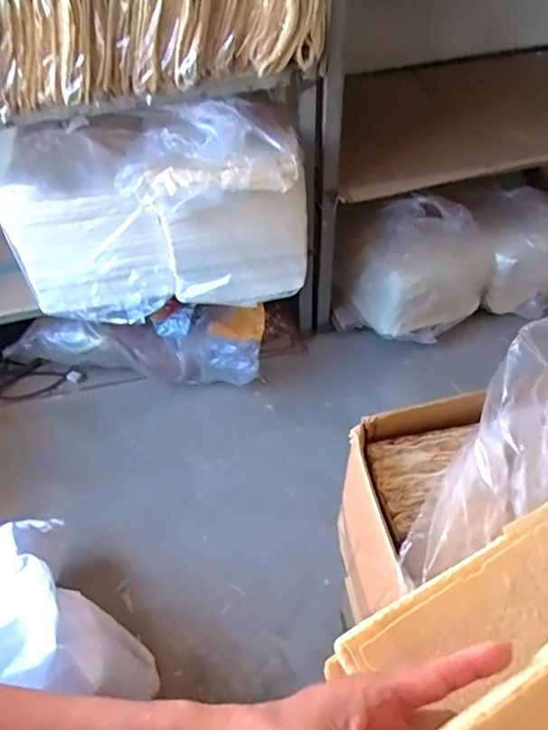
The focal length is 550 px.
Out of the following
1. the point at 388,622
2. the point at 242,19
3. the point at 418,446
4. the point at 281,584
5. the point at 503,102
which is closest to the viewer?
the point at 388,622

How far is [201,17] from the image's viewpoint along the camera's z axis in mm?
999

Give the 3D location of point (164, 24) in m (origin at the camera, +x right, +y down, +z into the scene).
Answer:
(-0.201, -0.623, 1.005)

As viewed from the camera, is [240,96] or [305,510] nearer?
[240,96]

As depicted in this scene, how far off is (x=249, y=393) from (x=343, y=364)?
0.962ft

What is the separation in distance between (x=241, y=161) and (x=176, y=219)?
18.3cm

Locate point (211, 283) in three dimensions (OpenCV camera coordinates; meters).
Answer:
(-0.150, -0.196, 1.313)

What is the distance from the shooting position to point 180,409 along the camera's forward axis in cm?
159.1

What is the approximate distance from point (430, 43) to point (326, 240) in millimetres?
734

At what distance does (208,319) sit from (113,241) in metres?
0.405

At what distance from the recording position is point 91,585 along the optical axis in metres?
1.294

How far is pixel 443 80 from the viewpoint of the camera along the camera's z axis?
5.576 ft

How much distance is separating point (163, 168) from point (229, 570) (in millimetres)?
1029

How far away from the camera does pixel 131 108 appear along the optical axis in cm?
107.4

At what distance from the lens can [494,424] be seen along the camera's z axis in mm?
520

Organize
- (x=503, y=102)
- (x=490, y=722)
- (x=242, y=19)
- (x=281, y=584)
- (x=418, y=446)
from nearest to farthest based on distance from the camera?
(x=490, y=722), (x=418, y=446), (x=242, y=19), (x=281, y=584), (x=503, y=102)

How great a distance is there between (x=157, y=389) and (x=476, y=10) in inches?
57.80

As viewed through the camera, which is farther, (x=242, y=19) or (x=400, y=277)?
(x=400, y=277)

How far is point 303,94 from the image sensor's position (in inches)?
45.26

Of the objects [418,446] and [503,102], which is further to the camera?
[503,102]

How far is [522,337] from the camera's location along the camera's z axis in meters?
0.550

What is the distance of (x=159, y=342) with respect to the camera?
155.1 cm

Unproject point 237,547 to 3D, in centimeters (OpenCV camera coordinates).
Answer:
(-10.1, 50.0, 150.7)
